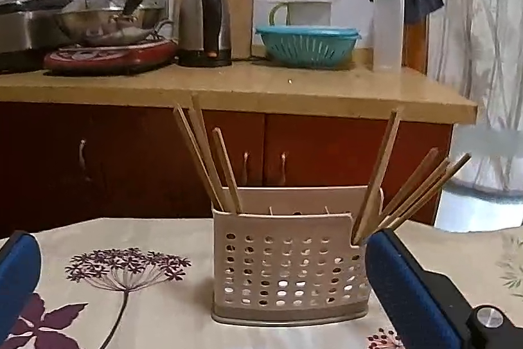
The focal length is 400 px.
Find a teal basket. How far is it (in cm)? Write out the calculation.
Position in the image: (302, 46)
Opposite edges: (264, 46), (353, 47)
Size in the image = sqrt((353 - 264)^2 + (47 - 46)^2) = 89 px
Physical size ≈ 23.6 cm
Depth = focal length * physical size / size in the image = 400 * 23.6 / 89 = 106.1 cm
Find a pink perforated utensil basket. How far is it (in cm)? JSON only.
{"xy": [288, 264], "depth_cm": 37.8}
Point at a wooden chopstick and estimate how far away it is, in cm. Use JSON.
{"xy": [230, 183], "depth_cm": 37.3}
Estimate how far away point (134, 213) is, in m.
0.872
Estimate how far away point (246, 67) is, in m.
1.028
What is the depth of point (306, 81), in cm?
82.5
